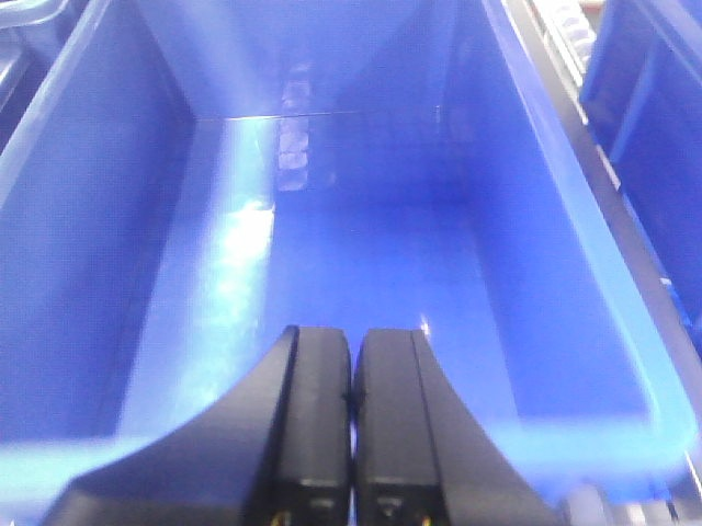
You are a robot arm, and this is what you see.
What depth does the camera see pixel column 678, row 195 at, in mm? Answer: Depth: 425 millimetres.
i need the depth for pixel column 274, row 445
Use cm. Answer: 8 centimetres or so.
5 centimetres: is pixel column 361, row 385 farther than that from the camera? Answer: yep
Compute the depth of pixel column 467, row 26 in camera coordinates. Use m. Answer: It's 0.49 metres away.
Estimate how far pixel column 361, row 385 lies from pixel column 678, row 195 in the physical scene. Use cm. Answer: Somewhere around 42 centimetres.
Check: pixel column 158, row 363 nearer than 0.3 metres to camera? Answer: nope
